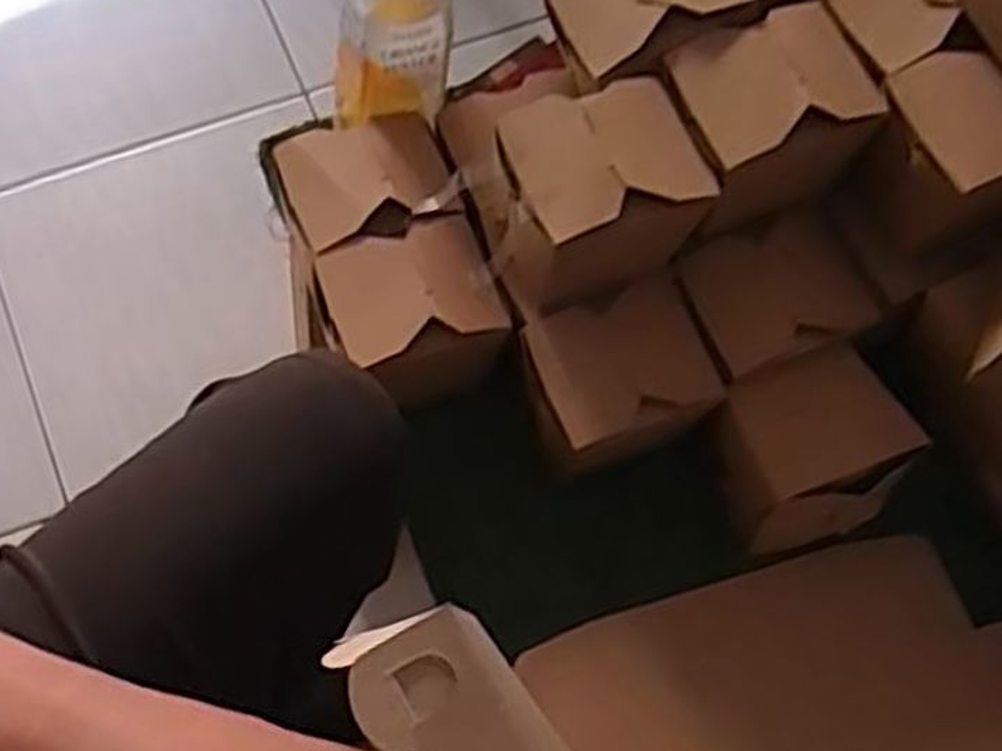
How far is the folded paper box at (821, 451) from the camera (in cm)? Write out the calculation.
Edges: (731, 516), (926, 434)
True span ≈ 12.5 cm
Apparent span = √((926 − 731)² + (516 − 434)²) = 212 px
Focal length ≈ 1140 px
Distance = focal length × true span / apparent span = 1140 × 12.5 / 212 = 67.2 cm
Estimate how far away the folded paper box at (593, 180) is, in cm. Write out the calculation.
Edges: (610, 84), (610, 289)
True span ≈ 11.3 cm
Apparent span = 289 − 84 = 205 px
Distance = focal length × true span / apparent span = 1140 × 11.3 / 205 = 62.8 cm
